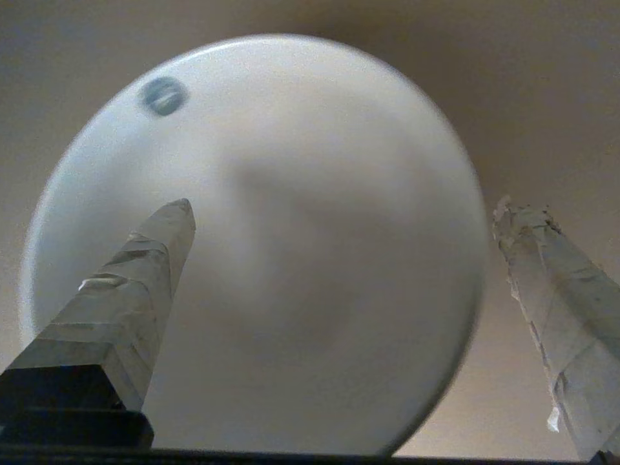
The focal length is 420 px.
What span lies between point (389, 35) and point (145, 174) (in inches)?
5.08

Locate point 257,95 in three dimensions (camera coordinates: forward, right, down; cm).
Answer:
(13.8, -1.8, -4.5)

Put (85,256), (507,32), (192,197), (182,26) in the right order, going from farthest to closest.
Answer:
(182,26), (507,32), (192,197), (85,256)

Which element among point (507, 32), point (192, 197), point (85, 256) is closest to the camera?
point (85, 256)

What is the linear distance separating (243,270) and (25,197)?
0.130m

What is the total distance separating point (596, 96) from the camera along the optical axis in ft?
0.545

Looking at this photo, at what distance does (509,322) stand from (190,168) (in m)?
0.128

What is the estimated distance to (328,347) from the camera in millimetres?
147

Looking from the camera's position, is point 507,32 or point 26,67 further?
point 26,67

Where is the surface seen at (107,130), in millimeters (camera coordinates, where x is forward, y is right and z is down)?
(131, -64, -32)

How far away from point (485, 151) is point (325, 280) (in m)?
0.085

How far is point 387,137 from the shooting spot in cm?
13.3

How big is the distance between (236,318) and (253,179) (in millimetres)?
53

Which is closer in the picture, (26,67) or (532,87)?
(532,87)

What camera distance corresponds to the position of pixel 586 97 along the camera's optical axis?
0.167 metres

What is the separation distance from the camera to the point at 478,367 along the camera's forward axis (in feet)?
0.488

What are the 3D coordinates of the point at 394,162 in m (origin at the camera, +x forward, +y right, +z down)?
(0.135, 0.028, -0.023)

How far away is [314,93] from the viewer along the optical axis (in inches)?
5.32

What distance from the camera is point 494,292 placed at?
15.5 centimetres

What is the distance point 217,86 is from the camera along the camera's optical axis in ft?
0.446

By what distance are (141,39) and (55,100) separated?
5.7 centimetres

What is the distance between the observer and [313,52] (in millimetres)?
126

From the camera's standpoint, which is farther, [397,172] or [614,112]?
[614,112]
